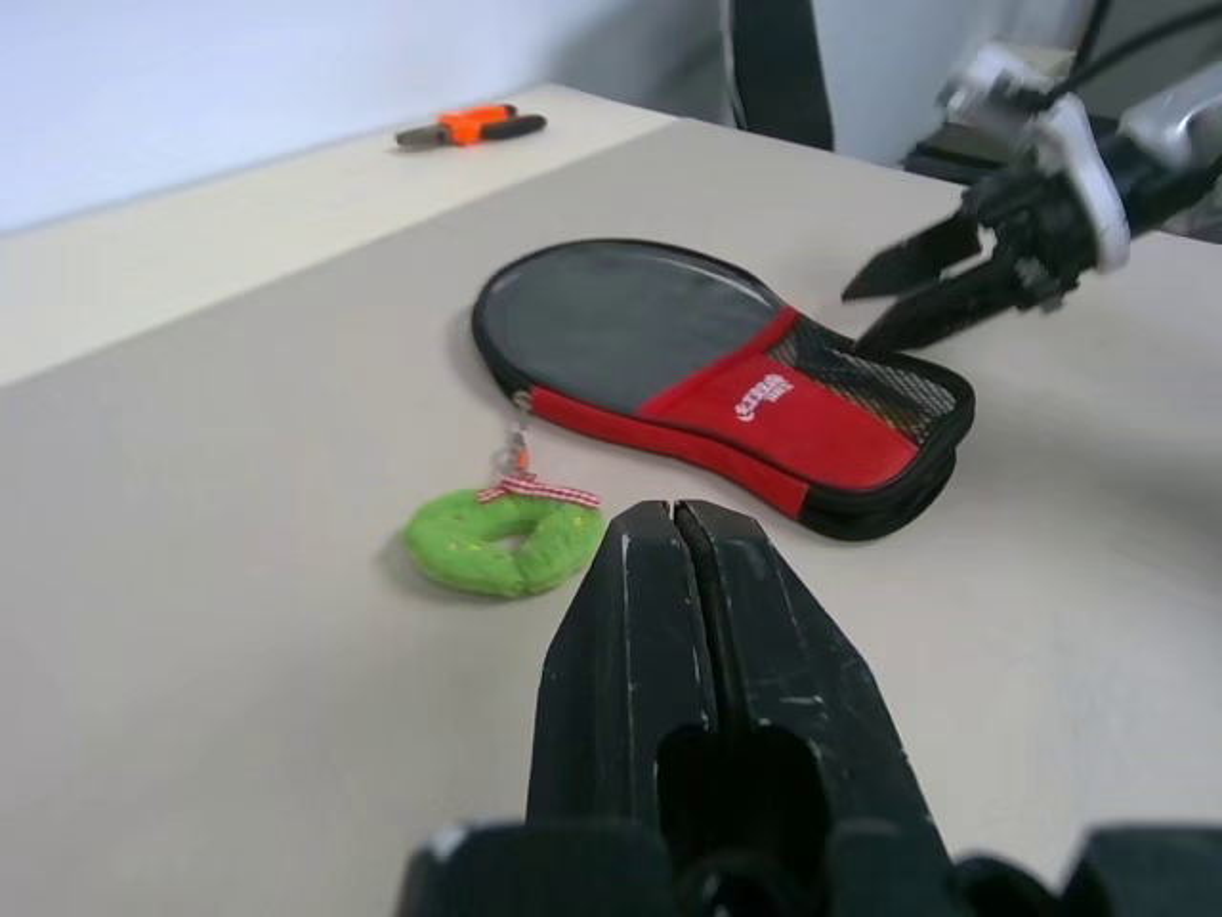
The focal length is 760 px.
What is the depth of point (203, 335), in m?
0.423
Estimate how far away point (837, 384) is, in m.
0.365
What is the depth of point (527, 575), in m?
0.274
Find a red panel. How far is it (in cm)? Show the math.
Location: (764, 400)
Endpoints: (700, 385), (907, 463)
Size in the image = √((907 - 700)² + (463 - 385)²) = 221 px
True size ≈ 10.0 cm
Distance = focal length × true size / size in the image = 760 × 10.0 / 221 = 34.4 cm
